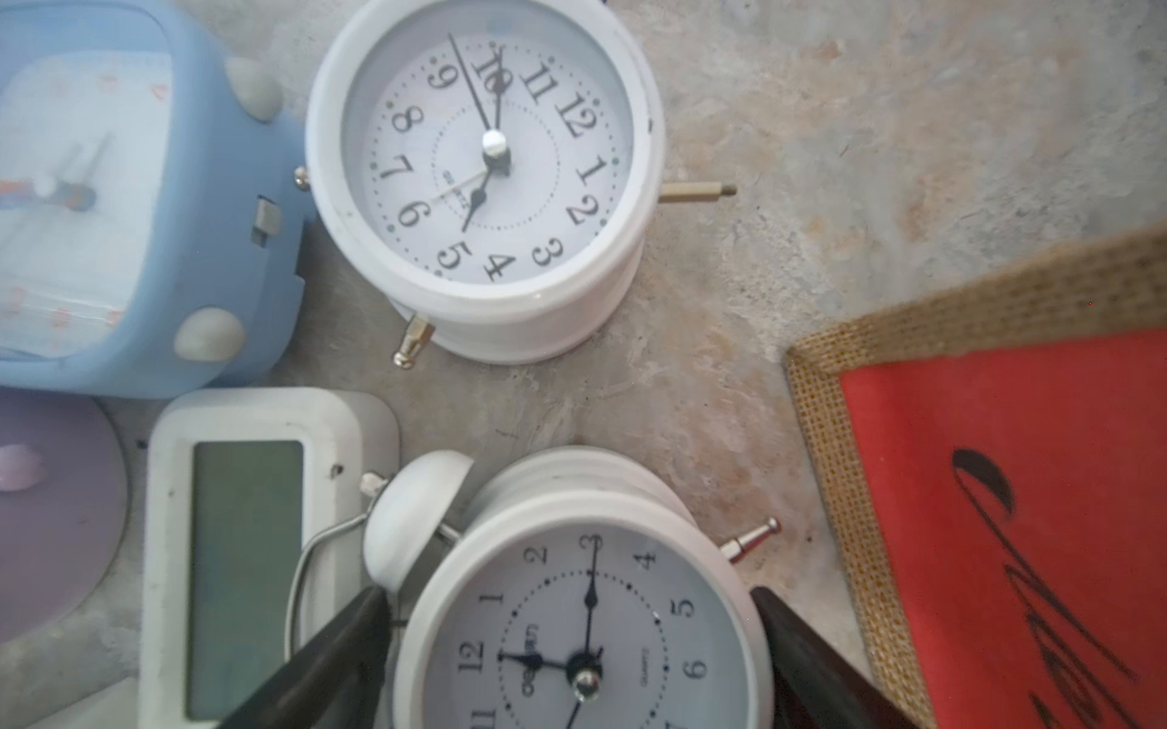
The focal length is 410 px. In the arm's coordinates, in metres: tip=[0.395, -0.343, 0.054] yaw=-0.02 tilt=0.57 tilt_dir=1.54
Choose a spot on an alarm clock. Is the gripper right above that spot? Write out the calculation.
Alarm clock: pixel (127, 117)
Spot straight below the gripper: (575, 602)
Offset right in the image ≈ -0.113 m
Offset up in the image ≈ 0.113 m
Image right, in the arm's axes = (cos(yaw), sin(yaw)) = (cos(-0.02), sin(-0.02)) = (1.000, -0.020)
Image up, in the arm's axes = (-sin(yaw), cos(yaw)) = (0.020, 1.000)
Move = offset right × image right + offset up × image up = -0.113 × (1.000, -0.020) + 0.113 × (0.020, 1.000) = (-0.111, 0.115) m
Target = tip + move = (0.395, -0.343) + (-0.111, 0.115) = (0.284, -0.228) m
Length of the move = √((-0.111)² + 0.115²) = 0.160 m
Lined up (within 0.02 m)? 0.160 ≥ 0.02, so no
